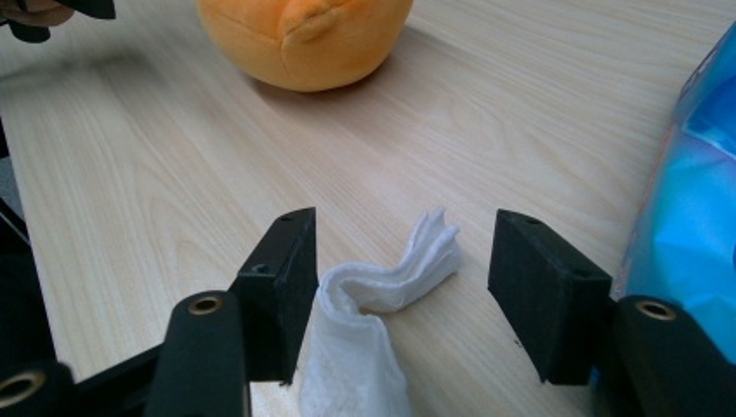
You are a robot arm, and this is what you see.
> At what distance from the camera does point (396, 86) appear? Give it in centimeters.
26 cm.
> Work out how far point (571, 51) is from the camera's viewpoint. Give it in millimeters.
261 mm.
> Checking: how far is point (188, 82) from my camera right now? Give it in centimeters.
30 cm.
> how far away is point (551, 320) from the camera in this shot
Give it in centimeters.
7 cm.
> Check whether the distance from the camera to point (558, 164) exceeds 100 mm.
Yep.
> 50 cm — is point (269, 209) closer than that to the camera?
Yep.
